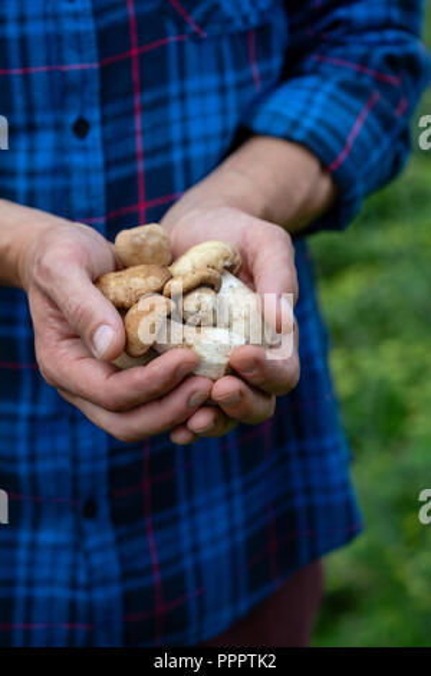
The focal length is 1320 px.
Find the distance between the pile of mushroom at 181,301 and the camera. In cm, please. Approx. 92.3 cm
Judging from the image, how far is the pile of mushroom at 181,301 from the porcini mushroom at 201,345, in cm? Approx. 3.9 cm
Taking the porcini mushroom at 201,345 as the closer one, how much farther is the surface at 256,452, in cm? Approx. 17.8 cm
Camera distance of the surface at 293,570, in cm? Approx. 112.1 cm
